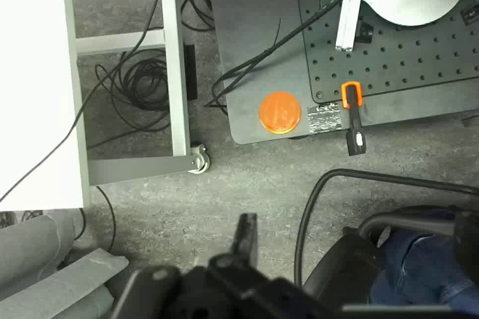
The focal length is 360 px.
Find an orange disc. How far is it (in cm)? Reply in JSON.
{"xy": [279, 113], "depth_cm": 60.9}
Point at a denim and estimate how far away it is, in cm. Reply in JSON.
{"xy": [426, 267], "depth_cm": 70.9}
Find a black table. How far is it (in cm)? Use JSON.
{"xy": [246, 110], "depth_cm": 62.8}
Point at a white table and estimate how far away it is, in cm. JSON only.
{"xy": [24, 109], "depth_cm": 63.8}
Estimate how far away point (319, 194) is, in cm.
135.1
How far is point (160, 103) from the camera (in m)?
1.347
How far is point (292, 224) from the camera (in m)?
1.378
